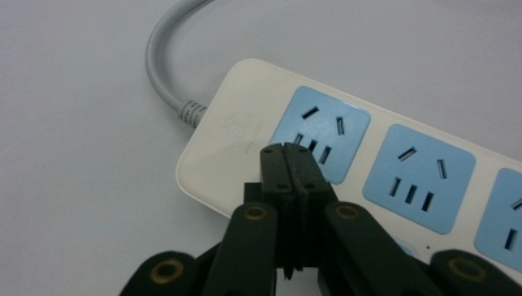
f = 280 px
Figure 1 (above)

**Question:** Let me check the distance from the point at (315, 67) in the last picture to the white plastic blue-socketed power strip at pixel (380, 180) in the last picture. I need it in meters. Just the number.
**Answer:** 0.079

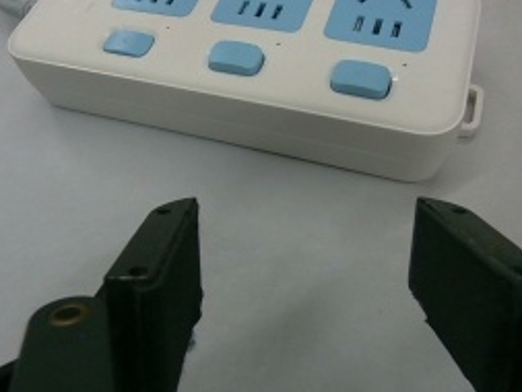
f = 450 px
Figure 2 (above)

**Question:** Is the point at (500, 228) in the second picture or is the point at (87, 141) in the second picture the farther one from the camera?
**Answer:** point at (87, 141) in the second picture

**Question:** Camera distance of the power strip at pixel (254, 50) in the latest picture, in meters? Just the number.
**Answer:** 0.151

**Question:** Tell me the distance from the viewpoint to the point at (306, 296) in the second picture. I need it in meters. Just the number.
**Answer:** 0.140

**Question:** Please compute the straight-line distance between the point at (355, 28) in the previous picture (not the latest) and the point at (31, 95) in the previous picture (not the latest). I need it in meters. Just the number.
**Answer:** 0.207

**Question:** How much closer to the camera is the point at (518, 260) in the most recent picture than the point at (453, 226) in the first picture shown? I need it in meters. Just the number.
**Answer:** 0.033

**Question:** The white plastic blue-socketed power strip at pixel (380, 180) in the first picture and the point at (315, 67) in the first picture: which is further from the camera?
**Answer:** point at (315, 67) in the first picture

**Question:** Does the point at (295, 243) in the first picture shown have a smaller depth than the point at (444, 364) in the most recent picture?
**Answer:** Yes

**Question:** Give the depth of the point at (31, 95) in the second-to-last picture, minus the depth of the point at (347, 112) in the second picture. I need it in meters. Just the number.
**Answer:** 0.043

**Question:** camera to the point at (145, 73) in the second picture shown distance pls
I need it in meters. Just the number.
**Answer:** 0.155

